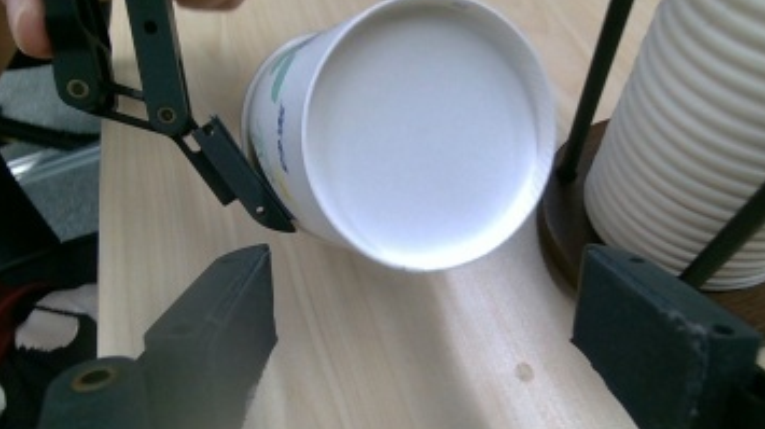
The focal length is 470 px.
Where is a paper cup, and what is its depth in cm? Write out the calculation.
Pixel: (397, 132)
Opposite edges: (355, 18), (461, 261)
Apparent size = sqrt((461 - 355)**2 + (261 - 18)**2) = 265 px
Actual size ~ 5.0 cm
Depth = focal length * actual size / apparent size = 470 * 5.0 / 265 = 8.9 cm
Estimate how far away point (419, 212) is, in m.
0.095
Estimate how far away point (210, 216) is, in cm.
21.1
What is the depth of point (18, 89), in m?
1.164
